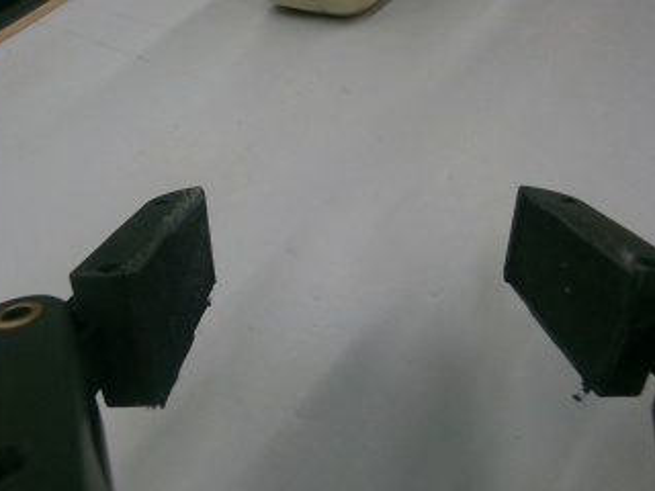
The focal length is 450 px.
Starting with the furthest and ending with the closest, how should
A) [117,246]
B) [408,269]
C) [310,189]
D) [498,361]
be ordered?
[310,189], [408,269], [498,361], [117,246]

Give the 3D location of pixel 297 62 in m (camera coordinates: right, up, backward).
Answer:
(-0.015, 0.091, -0.222)

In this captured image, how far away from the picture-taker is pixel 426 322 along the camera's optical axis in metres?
0.129

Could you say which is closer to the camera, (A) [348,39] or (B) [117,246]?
(B) [117,246]

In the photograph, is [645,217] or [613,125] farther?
[613,125]

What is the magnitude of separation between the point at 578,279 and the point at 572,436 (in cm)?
4.5

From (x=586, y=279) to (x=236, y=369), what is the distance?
0.099 meters

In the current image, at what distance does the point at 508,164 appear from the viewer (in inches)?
6.07

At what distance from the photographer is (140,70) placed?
0.257 meters

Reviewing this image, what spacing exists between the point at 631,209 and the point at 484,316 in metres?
0.058

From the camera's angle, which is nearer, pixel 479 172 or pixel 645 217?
pixel 645 217

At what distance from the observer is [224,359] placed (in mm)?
139

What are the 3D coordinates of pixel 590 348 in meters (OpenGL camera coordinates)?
(0.049, -0.019, -0.081)

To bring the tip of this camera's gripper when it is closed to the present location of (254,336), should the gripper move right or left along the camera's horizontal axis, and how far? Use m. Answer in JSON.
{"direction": "left", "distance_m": 0.030}

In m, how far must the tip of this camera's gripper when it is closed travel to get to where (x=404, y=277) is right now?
0.039

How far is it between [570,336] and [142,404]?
8.2 cm

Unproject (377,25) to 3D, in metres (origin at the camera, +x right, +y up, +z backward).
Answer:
(0.025, 0.111, -0.223)

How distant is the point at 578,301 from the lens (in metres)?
0.084

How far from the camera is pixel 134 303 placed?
0.074m

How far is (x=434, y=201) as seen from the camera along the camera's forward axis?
153 millimetres

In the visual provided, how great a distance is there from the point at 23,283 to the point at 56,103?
0.430 ft

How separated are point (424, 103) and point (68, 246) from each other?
0.159 metres

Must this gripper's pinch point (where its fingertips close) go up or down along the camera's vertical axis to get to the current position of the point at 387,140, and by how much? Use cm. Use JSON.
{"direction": "up", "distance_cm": 3.7}

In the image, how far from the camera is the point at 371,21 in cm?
22.6

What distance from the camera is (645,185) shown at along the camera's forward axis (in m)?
0.136

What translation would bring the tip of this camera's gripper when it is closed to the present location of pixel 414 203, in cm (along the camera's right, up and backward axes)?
(2.3, 1.0, -4.7)

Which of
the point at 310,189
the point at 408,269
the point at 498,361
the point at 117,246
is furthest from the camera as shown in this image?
the point at 310,189
